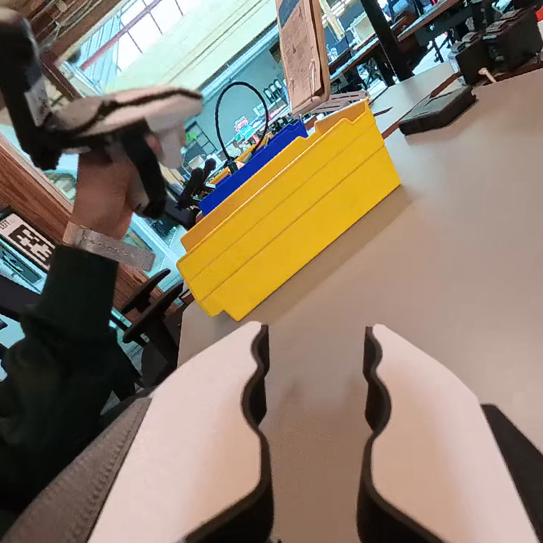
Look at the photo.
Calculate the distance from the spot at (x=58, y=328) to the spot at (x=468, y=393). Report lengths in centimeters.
42.4 cm
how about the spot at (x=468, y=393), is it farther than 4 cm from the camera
yes
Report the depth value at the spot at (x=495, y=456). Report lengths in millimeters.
70 mm
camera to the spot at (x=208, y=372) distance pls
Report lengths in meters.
0.102 m
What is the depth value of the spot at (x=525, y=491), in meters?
0.062 m
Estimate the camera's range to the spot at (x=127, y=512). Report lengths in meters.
0.065 m
